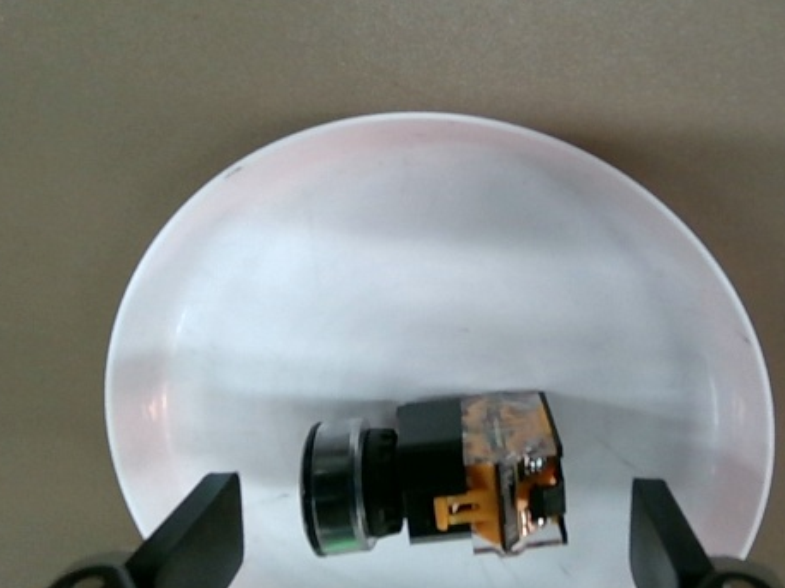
The lateral offset of the switch at (431, 489) from the gripper fingertips is 0.3 cm left.
